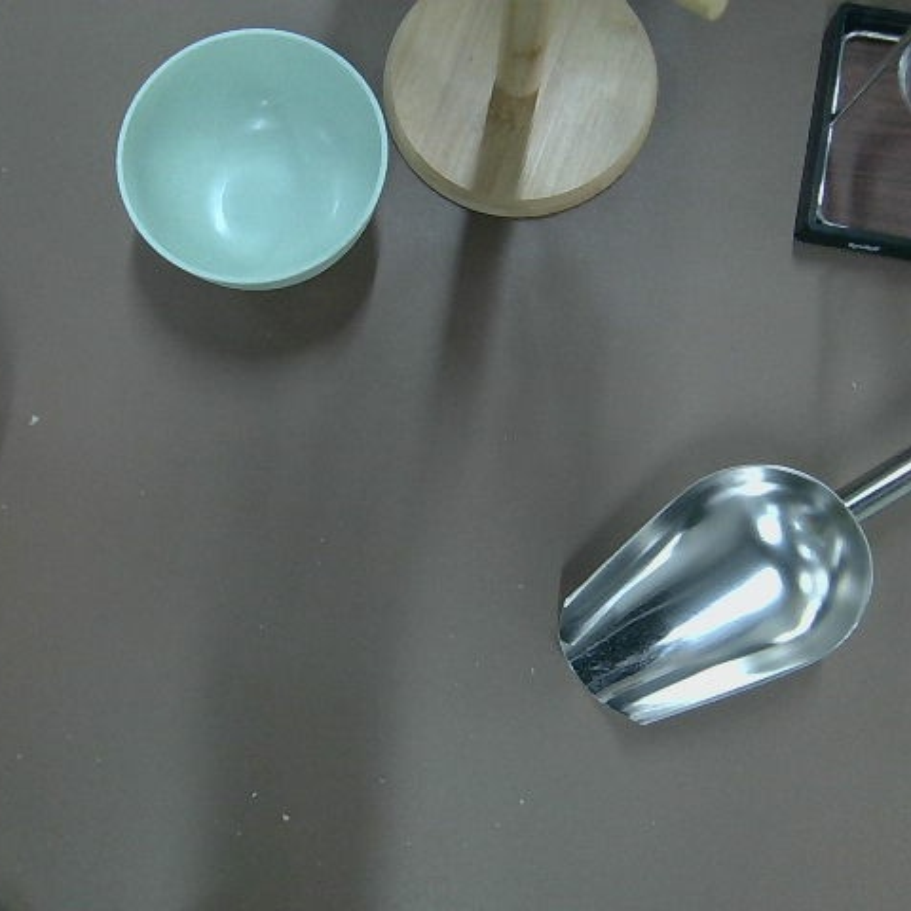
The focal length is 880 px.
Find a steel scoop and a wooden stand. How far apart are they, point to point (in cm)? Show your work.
Steel scoop: at (744, 579), depth ≈ 41.9 cm
Wooden stand: at (517, 99), depth ≈ 47.8 cm
Gap across the image ≈ 27.3 cm
Depth gap = 47.8 − 41.9 = 5.9 cm
Distance = √(gap across the image² + depth gap²) = √(27.3² + 5.9²) = 27.9 cm
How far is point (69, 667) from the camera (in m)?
0.454
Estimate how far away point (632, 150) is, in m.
0.477
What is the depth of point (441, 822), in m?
0.435
